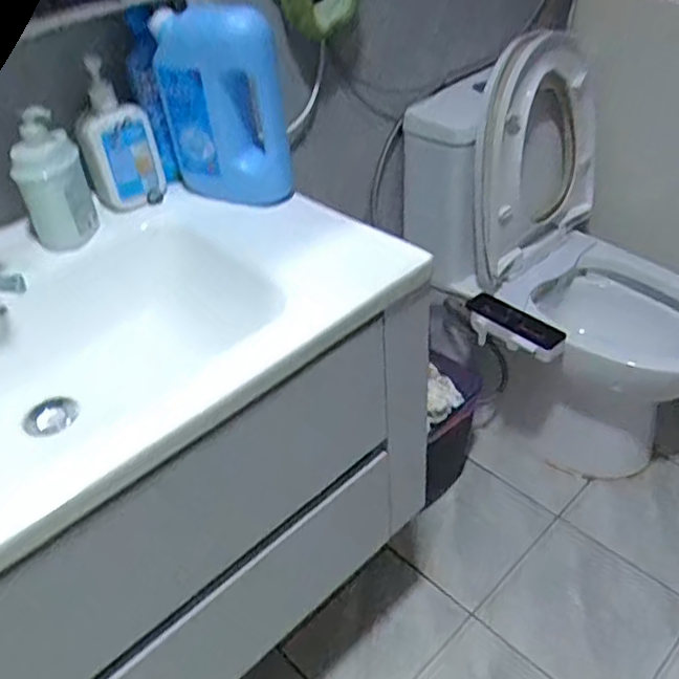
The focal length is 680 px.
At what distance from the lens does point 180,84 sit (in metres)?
0.802

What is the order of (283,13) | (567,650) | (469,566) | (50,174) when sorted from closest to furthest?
(50,174)
(283,13)
(567,650)
(469,566)

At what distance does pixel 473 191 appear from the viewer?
1.286 metres

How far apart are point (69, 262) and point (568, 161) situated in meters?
1.096

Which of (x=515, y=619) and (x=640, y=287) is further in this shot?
(x=640, y=287)

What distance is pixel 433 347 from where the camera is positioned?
4.630 ft

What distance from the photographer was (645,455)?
148.2 cm

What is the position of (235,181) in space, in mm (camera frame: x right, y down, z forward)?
(-132, -200, 862)

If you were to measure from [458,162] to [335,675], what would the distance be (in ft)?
3.121

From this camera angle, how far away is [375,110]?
50.15 inches

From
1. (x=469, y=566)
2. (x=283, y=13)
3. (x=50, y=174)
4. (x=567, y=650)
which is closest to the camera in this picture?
(x=50, y=174)

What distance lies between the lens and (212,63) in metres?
0.781

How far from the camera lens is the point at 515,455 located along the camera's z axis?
1.572m

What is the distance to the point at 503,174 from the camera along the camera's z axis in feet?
4.144

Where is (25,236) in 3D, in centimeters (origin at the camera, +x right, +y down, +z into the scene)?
(-38.7, -12.7, 84.0)

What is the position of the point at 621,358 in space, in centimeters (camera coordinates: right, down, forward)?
(49.5, 3.4, 119.3)

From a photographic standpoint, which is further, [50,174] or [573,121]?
[573,121]

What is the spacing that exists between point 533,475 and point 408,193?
25.98 inches

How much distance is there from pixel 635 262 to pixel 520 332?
334 mm

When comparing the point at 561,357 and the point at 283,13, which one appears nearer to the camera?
the point at 283,13

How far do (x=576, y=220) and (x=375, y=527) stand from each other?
2.557 feet

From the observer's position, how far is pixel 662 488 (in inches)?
56.70

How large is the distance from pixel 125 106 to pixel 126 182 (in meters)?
0.093
